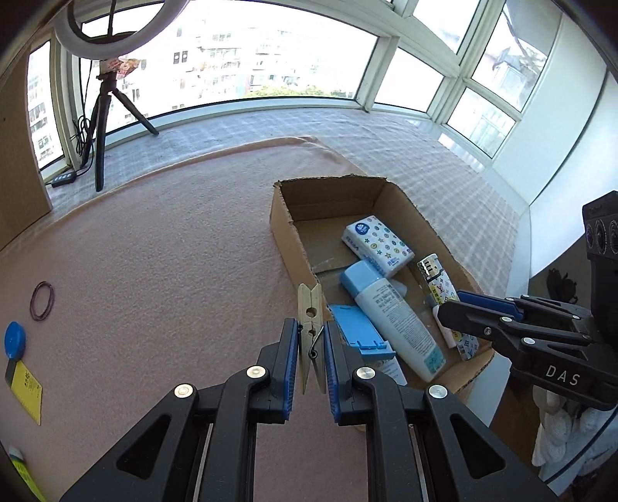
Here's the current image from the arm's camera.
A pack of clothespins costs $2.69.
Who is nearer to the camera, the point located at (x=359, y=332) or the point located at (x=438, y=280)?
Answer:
Pretty sure it's the point located at (x=438, y=280).
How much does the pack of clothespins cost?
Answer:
The pack of clothespins costs $2.69.
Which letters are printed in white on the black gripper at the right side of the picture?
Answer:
The letters DAS are printed on it.
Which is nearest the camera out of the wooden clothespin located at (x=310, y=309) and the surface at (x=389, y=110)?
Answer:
The wooden clothespin located at (x=310, y=309) is nearer the lens.
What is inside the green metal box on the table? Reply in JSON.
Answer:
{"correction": "The box is brown cardboard, not green metal.", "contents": ["a white and blue bottle", "a small patterned packet", "a light blue plastic item", "other small items"]}
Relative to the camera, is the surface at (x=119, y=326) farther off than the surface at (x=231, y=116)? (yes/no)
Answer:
no
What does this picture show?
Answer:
A robotic gripper holds a wooden clothespin above a table with a cardboard box of small items, near a row of large windows.
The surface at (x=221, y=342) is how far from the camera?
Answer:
Around 19.6 centimetres.
